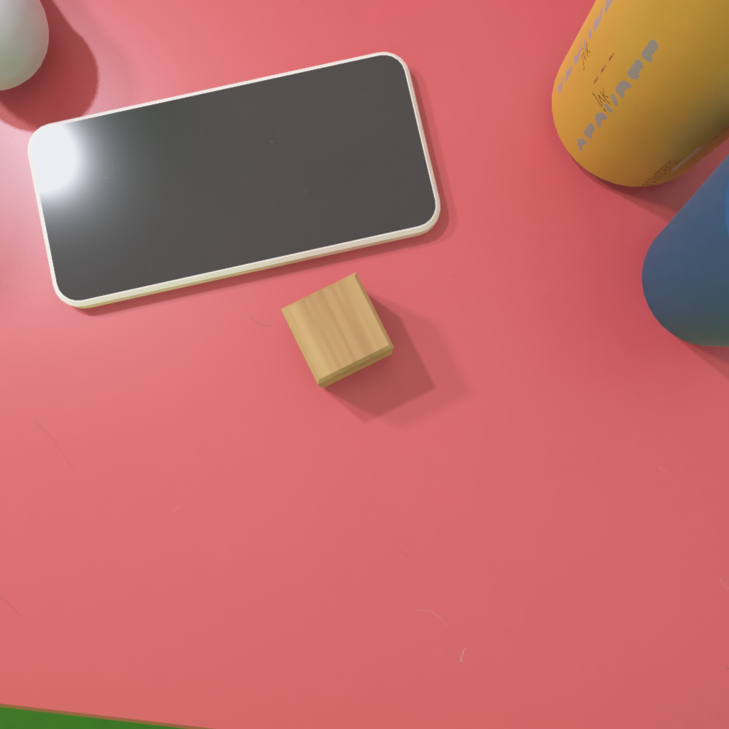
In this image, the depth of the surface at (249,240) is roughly 11.7 inches.
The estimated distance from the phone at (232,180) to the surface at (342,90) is 2.2 inches.
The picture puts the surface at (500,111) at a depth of 12.2 inches.
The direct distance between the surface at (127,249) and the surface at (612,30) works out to 7.2 inches.
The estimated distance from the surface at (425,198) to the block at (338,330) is 2.6 inches.
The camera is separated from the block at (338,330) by 10.7 inches.
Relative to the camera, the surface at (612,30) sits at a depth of 9.1 inches.
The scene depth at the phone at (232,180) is 11.7 inches.
